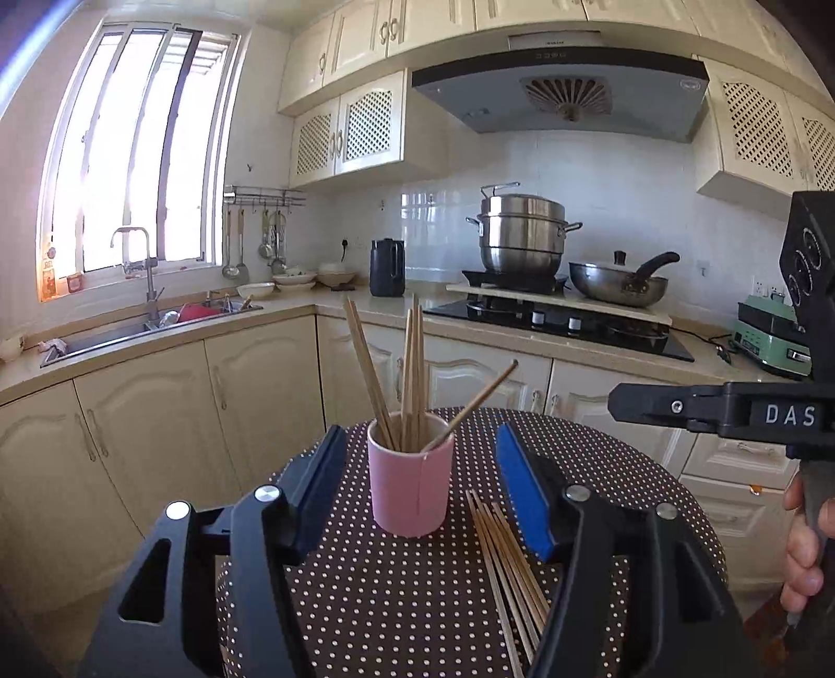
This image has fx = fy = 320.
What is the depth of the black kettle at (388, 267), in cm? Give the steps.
Physical span ≈ 14.1 cm
Opposite edges: (369, 267), (405, 267)
Span in pixels = 405 - 369 = 36 px
Depth = focal length * physical span / span in pixels = 320 * 14.1 / 36 = 125.3 cm
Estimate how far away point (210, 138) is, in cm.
105.9
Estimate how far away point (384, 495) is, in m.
0.282
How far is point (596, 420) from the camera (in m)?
0.664
